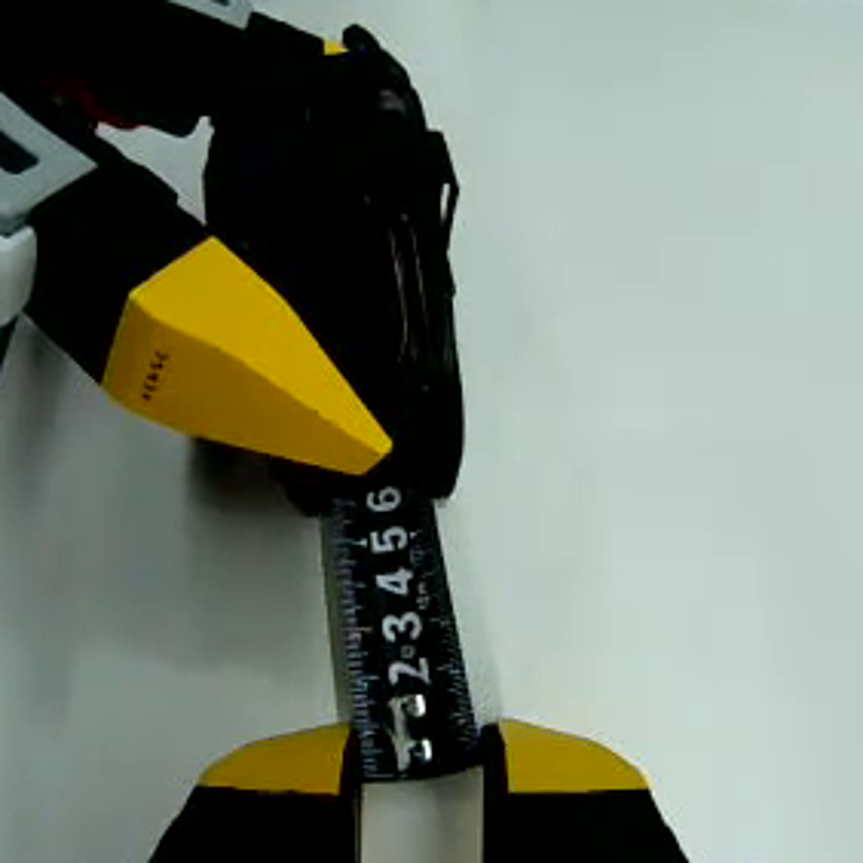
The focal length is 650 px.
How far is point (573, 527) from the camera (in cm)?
15.3
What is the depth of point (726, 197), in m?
0.218
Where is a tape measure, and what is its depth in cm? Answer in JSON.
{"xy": [411, 714], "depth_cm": 10.8}
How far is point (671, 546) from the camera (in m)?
0.148
